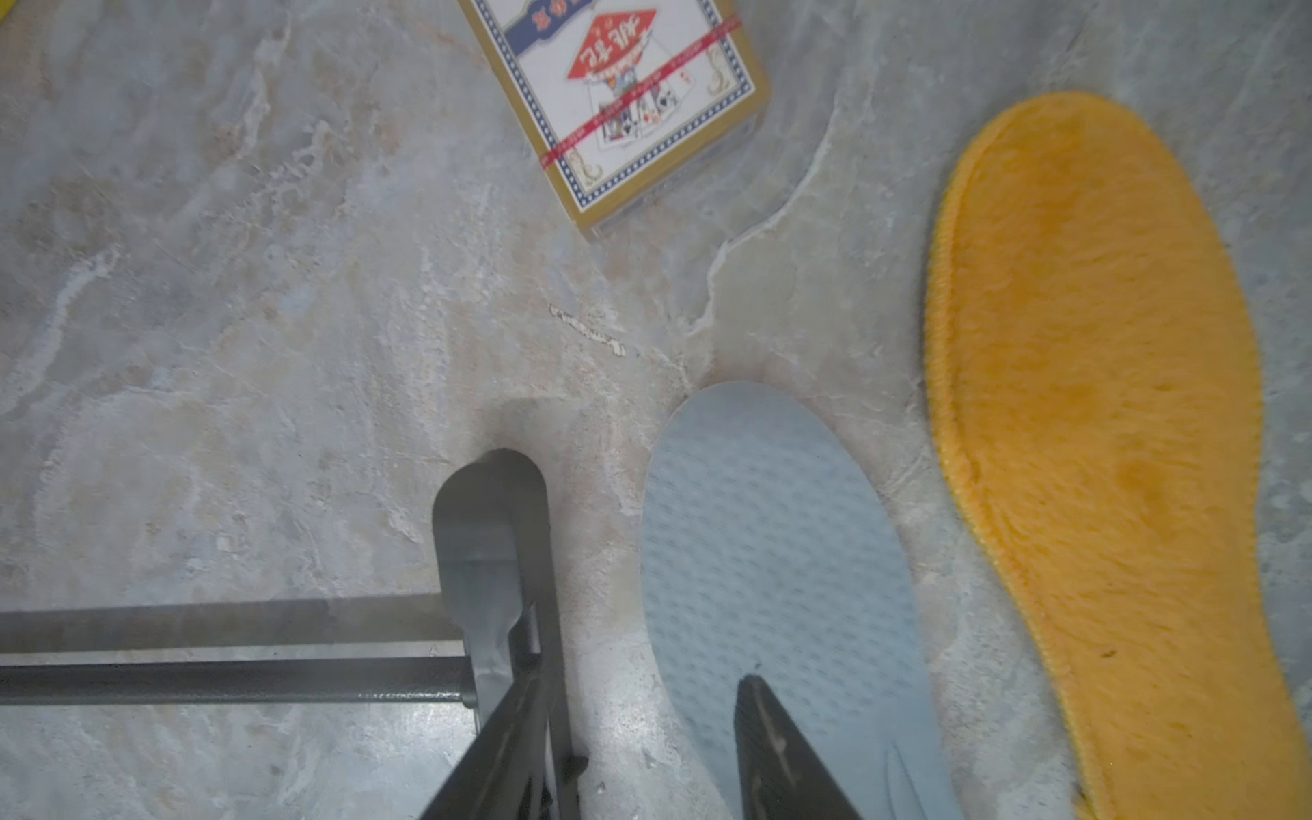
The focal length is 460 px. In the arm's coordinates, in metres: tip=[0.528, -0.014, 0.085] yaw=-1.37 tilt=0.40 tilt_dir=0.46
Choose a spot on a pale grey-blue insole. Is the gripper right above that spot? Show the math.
Pale grey-blue insole: pixel (768, 540)
Spot straight below the gripper: (659, 574)
Gap right in the picture ≈ 0.037 m
Gap up in the picture ≈ 0.012 m
Picture right, in the arm's axes = (cos(yaw), sin(yaw)) = (cos(-1.37), sin(-1.37)) = (0.199, -0.980)
Picture up, in the arm's axes = (-sin(yaw), cos(yaw)) = (0.980, 0.199)
Move = gap right × picture right + gap up × picture up = 0.037 × (0.199, -0.980) + 0.012 × (0.980, 0.199) = (0.019, -0.034) m
Target = tip + move = (0.528, -0.014) + (0.019, -0.034) = (0.547, -0.048) m
Length of the move = √(0.019² + (-0.034)²) = 0.039 m
Lined up (within 0.02 m)? 0.039 ≥ 0.02, so no
